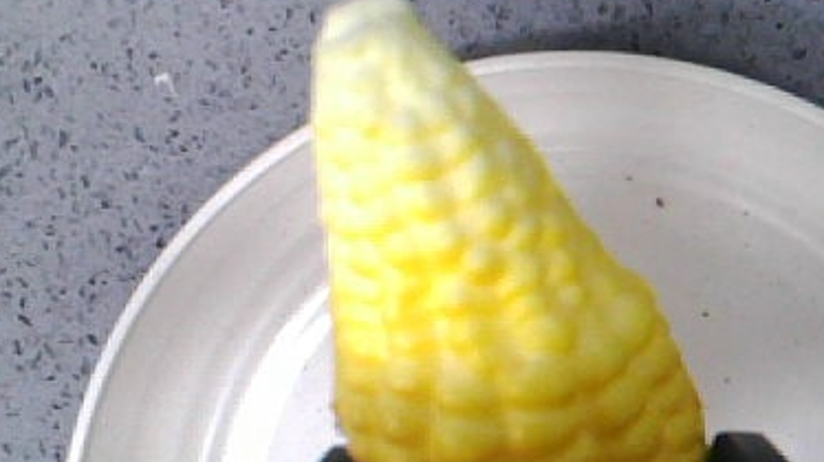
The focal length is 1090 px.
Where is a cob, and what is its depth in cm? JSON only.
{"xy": [516, 401], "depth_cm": 9.8}
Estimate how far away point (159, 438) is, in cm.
22.0
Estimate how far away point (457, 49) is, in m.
0.228
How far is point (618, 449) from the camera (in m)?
0.101
